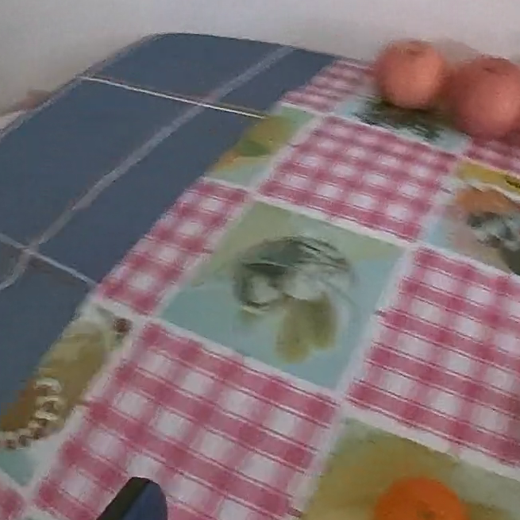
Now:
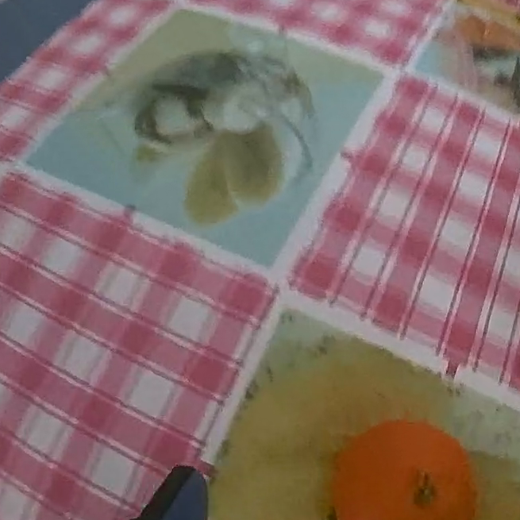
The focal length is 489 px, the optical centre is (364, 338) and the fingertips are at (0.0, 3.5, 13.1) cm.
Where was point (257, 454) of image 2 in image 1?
[328, 504]
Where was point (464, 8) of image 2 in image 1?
[463, 181]
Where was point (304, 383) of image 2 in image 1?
[357, 461]
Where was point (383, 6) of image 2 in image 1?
[402, 191]
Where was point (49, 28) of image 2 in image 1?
[158, 211]
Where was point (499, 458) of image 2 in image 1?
[490, 507]
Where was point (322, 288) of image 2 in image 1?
[367, 403]
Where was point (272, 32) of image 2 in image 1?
[323, 220]
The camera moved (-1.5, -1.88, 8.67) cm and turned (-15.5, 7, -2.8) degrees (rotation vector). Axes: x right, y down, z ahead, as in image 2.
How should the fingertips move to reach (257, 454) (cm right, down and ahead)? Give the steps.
Match in image 1: (328, 504)
Lens distortion: small
Corrected for the turn = (328, 504) rotated by (15.5, -7, 2.8) degrees = (266, 364)
Disparity in y = 364 - 454 = -90 px
Pixels from centre = 364 - 338 = 26 px
Depth = (focal length * move down - pixels from centre * move ahead) / disparity = (489 * (-1.88) - 26 * 8.67) / (-90) = (-919.32 - 225.42) / (-90) = -1144.74 / (-90) = 12.7 cm
Right of the camera = (x - centre x) * depth / focal length = (257 - 364) * 12.7 / 489 = -2.8 cm
Down from the camera = (y - centre y) * depth / focal length = (454 - 338) * 12.7 / 489 = 3.0 cm
From the fingertips = (right, down, depth) - fingertips = (-2.8, 3.0, 12.7) - (0.0, 3.5, 13.1) = (-2.8, -0.5, -0.4) cm
If I closed now, would that point be between the fingertips? maybe
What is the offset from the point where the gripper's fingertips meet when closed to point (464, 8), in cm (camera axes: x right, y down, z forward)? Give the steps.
Match in image 1: (463, 181)
Lens distortion: too large to triangulate
Estimated depth ≈ 23.0 cm
Right of the camera ≈ 5.7 cm
Down from the camera ≈ -19.0 cm
From the fingertips = (right, down, depth) - fingertips = (5.7, -19.0, 23.0) - (0.0, 3.5, 13.1) = (5.7, -22.5, 9.9) cm
If I closed now, would that point be between the fingertips? no
